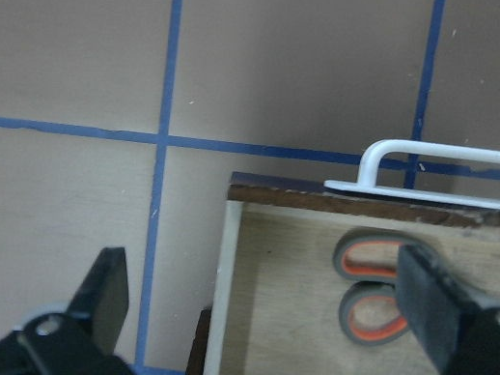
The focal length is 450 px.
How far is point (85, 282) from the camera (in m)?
0.116
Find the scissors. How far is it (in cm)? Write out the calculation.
Pixel: (371, 319)
Endpoints: (360, 343), (382, 230)
Apparent size = sqrt((382 - 360)^2 + (343 - 230)^2) = 115 px
True size: about 8.1 cm
Distance = focal length * true size / apparent size = 450 * 8.1 / 115 = 31.7 cm
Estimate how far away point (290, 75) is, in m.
0.410
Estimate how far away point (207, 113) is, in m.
0.416
